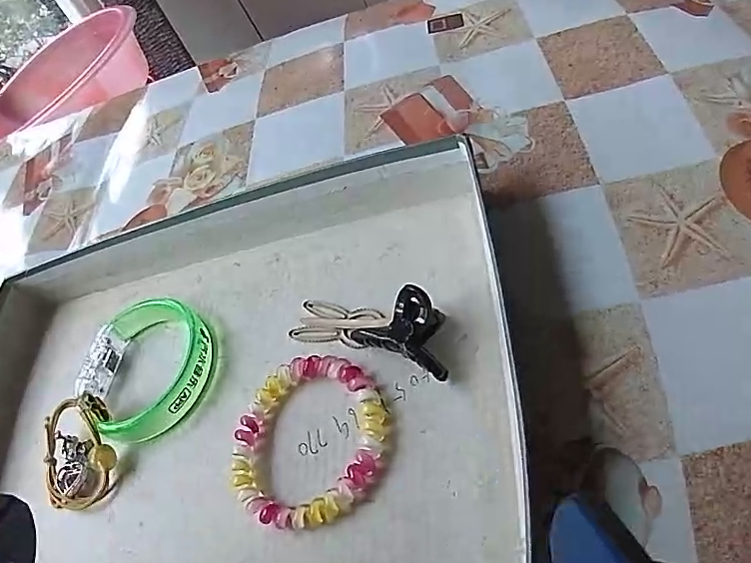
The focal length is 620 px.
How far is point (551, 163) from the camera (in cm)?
27.2
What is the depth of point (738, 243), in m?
0.204
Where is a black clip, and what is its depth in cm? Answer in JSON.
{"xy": [415, 316], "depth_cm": 23.6}
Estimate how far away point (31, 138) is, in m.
0.553
